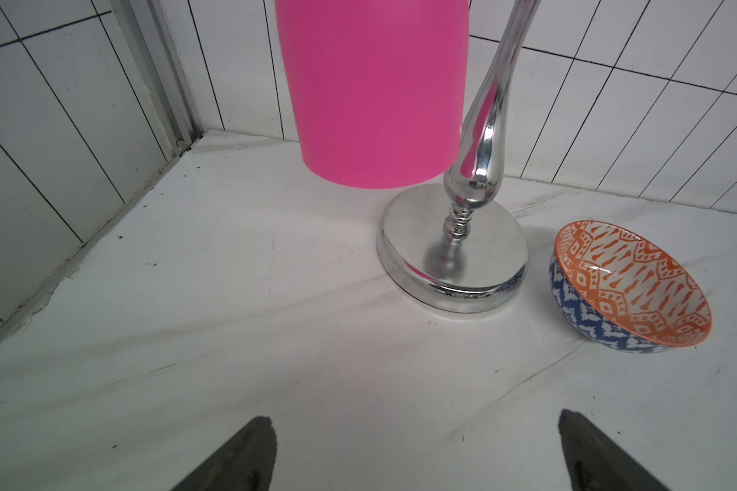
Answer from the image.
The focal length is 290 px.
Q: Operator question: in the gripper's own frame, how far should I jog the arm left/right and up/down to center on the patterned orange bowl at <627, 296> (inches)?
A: right 7.8; down 2.3
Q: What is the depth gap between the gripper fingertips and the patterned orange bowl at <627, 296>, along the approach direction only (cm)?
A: 16.0
